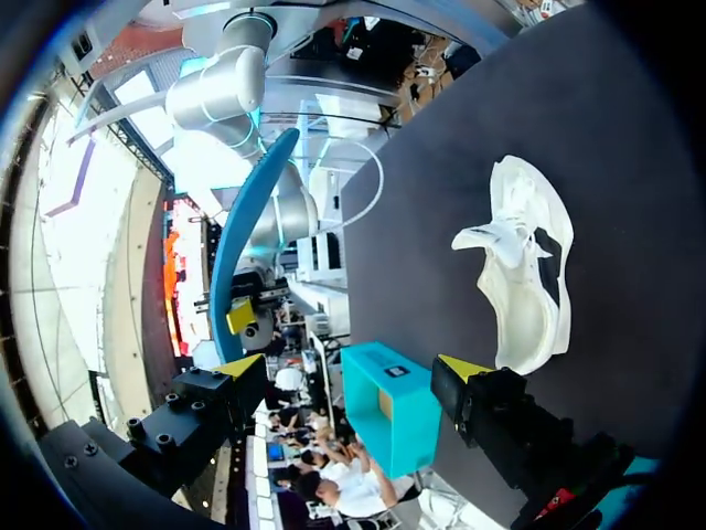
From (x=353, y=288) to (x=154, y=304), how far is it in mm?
6151

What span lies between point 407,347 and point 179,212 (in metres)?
6.898

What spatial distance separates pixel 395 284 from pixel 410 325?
13.0 centimetres

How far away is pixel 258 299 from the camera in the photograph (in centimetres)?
28.6

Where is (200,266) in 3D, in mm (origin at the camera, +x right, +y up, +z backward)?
(-4182, 105, -5524)

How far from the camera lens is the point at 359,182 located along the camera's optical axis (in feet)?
2.820

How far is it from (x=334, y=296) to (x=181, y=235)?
5.319 m

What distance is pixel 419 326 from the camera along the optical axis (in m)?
0.565

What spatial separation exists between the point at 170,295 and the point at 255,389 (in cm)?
707.6

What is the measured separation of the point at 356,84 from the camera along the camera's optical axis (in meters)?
1.419

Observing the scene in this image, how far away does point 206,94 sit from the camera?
0.799ft

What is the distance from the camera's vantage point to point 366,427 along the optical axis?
0.687 meters

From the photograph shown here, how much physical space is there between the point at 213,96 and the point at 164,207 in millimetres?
6908

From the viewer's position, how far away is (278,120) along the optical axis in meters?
3.055

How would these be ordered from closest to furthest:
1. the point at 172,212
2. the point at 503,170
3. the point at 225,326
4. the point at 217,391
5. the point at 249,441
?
the point at 217,391
the point at 225,326
the point at 503,170
the point at 172,212
the point at 249,441

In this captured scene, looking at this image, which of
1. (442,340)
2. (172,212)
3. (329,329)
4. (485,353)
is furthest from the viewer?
(172,212)

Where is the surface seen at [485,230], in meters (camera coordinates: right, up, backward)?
(0.133, 0.039, -0.200)

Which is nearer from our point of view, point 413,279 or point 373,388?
point 413,279

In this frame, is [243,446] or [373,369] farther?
[243,446]

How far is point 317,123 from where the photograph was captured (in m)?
2.454

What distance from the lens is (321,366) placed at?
82.87 inches

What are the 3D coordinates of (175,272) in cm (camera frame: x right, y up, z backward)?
(-485.0, -4.8, -515.8)

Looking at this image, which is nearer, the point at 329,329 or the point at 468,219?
the point at 468,219
